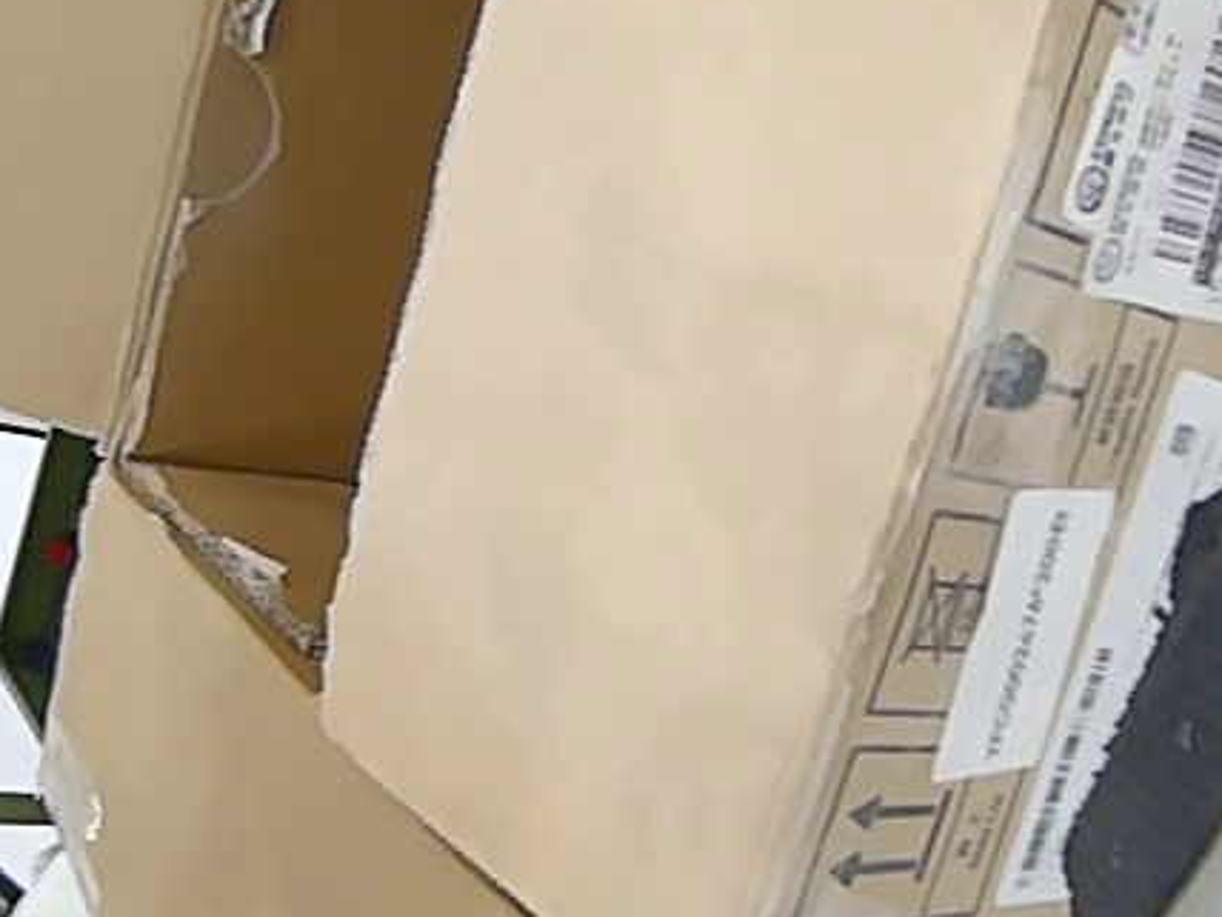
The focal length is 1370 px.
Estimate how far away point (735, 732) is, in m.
0.210
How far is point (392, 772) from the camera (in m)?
0.269
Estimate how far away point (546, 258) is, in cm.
25.2
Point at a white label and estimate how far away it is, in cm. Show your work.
Location: (1012, 687)
Edge pixels: (985, 776), (1064, 493)
Apparent span = √((1064 - 985)² + (776 - 493)²) = 294 px
Actual span ≈ 5.0 cm
Distance from the camera = focal length × actual span / apparent span = 1370 × 5.0 / 294 = 23.3 cm
